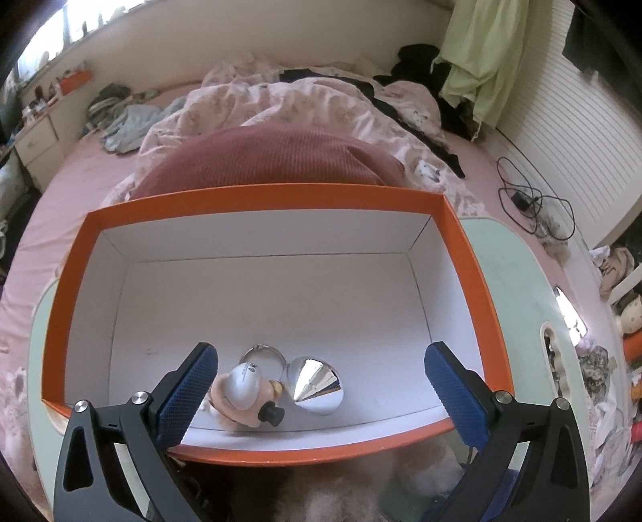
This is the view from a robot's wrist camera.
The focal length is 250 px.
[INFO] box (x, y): (x=261, y=301)
